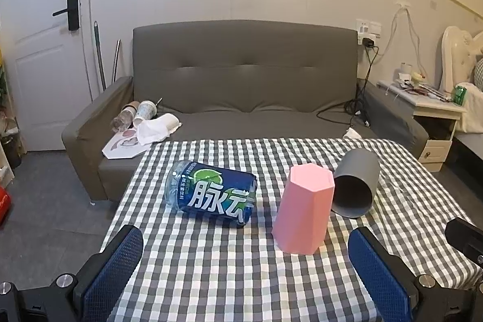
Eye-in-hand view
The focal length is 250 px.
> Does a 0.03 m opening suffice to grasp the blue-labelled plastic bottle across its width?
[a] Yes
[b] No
[b] No
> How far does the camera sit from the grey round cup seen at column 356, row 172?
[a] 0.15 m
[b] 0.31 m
[b] 0.31 m
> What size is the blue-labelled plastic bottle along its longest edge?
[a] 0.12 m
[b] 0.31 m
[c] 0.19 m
[a] 0.12 m
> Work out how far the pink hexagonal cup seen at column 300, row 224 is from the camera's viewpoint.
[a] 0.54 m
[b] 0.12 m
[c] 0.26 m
[c] 0.26 m
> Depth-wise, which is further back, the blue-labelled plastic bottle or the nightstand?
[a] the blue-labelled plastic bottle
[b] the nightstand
[b] the nightstand
